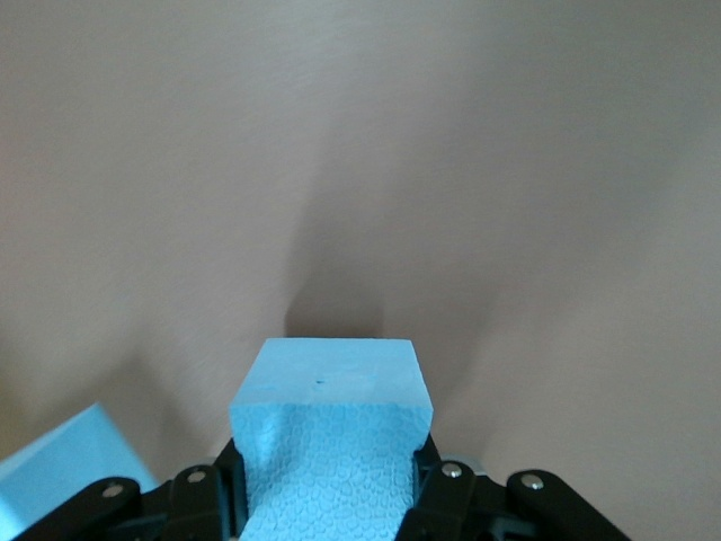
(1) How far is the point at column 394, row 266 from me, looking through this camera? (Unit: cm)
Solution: 18.6
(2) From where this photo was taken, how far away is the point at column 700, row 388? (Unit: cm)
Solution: 19.6
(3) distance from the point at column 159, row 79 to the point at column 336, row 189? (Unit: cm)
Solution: 8.3
